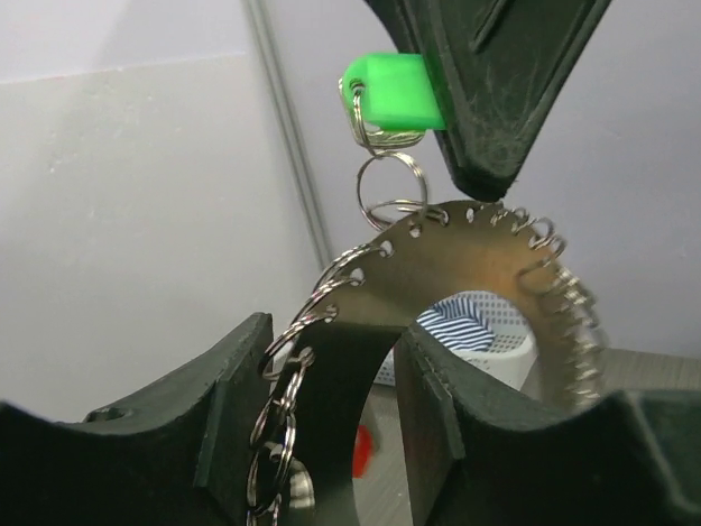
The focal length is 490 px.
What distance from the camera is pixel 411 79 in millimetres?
124

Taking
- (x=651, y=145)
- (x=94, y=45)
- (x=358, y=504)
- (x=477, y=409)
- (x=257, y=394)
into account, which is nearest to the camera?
(x=477, y=409)

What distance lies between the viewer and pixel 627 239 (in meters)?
0.697

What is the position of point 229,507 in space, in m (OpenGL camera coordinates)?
(-0.023, -0.046, -0.089)

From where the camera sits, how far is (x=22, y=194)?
0.650m

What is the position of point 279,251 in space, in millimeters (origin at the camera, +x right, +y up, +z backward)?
(-147, 23, -1001)

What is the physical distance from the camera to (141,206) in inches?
30.61

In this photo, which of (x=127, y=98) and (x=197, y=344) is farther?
(x=197, y=344)

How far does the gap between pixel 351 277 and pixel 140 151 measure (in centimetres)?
75.3

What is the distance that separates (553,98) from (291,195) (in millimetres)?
920

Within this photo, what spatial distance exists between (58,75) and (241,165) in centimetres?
33.2

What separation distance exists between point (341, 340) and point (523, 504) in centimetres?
7.4

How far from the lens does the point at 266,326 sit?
0.133 metres

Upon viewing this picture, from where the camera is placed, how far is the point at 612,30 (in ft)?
1.998

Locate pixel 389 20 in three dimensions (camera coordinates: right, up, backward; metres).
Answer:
(0.012, 0.072, -0.145)

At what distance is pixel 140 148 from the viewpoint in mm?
772

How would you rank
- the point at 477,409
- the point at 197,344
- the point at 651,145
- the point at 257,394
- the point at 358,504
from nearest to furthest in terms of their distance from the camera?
the point at 477,409 < the point at 257,394 < the point at 358,504 < the point at 651,145 < the point at 197,344

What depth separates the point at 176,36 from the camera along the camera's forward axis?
81.1 centimetres

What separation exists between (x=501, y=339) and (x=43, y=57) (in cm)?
81.5

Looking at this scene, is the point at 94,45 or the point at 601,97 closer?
the point at 601,97

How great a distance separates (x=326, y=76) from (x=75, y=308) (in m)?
0.588

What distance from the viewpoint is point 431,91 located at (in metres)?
0.125
